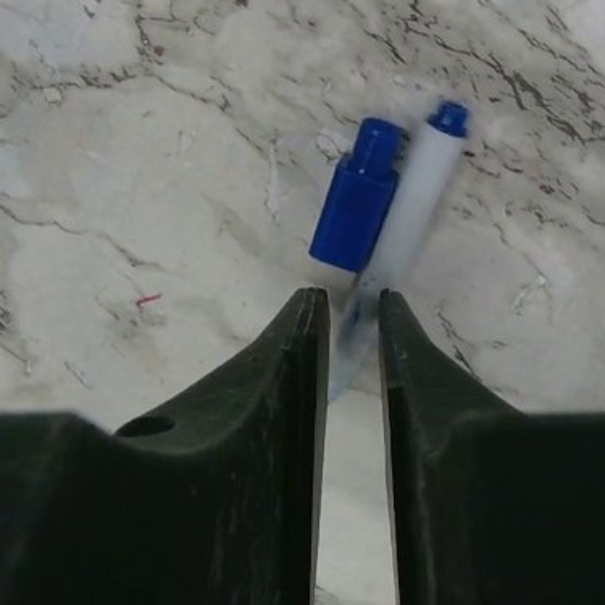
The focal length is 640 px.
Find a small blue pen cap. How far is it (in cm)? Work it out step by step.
Pixel: (362, 186)
Edges: (336, 265), (384, 121)
Apparent size = √((384 - 336)² + (265 - 121)²) = 152 px
Real size ≈ 3.5 cm
Depth = focal length × real size / apparent size = 640 × 3.5 / 152 = 14.7 cm
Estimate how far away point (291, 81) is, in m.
0.140
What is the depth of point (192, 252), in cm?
15.9
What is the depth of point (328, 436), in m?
0.178
